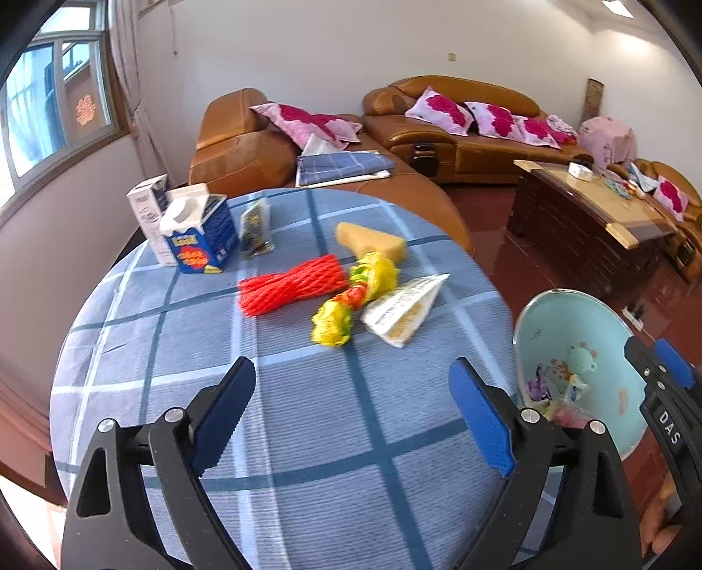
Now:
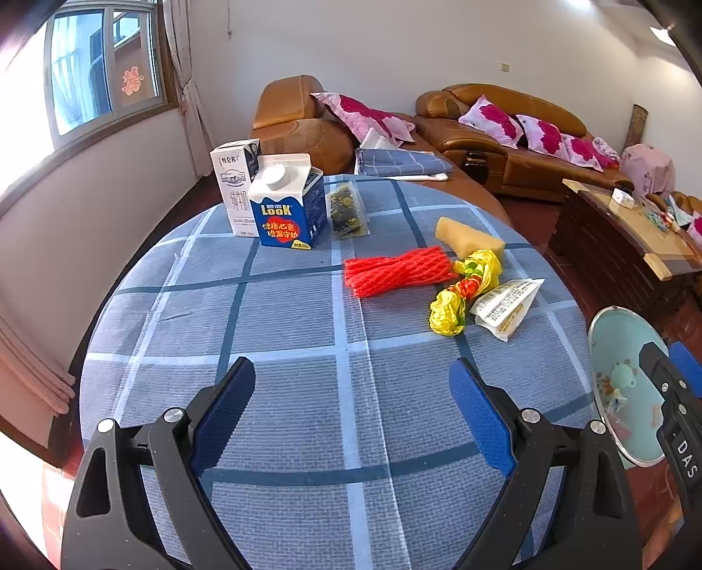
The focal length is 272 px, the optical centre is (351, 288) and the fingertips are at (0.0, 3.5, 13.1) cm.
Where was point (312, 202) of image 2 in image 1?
[216, 228]
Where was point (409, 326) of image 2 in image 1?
[298, 340]
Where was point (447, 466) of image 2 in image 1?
[325, 479]
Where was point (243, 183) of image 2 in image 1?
[157, 218]
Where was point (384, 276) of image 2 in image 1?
[269, 294]
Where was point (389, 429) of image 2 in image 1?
[272, 442]
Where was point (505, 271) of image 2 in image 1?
[410, 270]
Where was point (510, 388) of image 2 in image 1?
[401, 398]
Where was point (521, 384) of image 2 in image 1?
[415, 394]
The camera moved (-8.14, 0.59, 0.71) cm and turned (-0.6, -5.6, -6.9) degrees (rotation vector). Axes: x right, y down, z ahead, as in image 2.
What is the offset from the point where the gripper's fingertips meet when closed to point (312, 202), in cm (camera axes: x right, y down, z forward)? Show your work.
Match in image 1: (216, 228)
Lens distortion: too large to triangulate
Estimated depth ≈ 31.0 cm
Right of the camera ≈ -4.7 cm
Down from the camera ≈ -10.2 cm
Offset = (right, down, depth) - fingertips = (-4.7, -10.2, 31.0) - (0.0, 3.5, 13.1) = (-4.7, -13.7, 17.9) cm
Between the fingers? no
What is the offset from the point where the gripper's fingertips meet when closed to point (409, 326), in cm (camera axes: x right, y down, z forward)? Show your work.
Match in image 1: (298, 340)
Lens distortion: small
Corrected for the turn = (298, 340) rotated by (0.6, 5.6, 6.9) degrees = (320, 331)
Parallax in x = 320 - 409 = -89 px
Pixels from centre = 320 - 351 = -31 px
Depth = (focal length * move right - pixels from centre * move ahead) / parallax = (272 * (-8.14) - (-31) * 0.71) / (-89) = (-2214.08 - (-22.01)) / (-89) = -2192.07 / (-89) = 24.6 cm
Right of the camera ≈ 5.4 cm
Down from the camera ≈ 3.6 cm
Offset = (right, down, depth) - fingertips = (5.4, 3.6, 24.6) - (0.0, 3.5, 13.1) = (5.4, 0.1, 11.5) cm
Between the fingers? no
